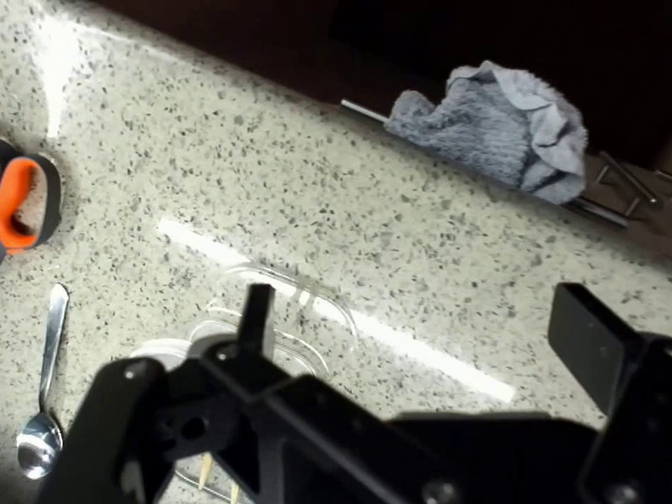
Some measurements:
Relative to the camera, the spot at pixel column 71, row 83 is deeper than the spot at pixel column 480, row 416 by 19 centimeters.
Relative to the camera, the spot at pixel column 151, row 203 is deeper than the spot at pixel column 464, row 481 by 24 centimeters.
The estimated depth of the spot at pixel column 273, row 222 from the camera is 30 centimeters.
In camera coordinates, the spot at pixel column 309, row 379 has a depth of 10 centimeters.
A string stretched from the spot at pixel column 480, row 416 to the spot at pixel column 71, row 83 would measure 30 centimeters.
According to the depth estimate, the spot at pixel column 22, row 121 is 31 centimeters from the camera.
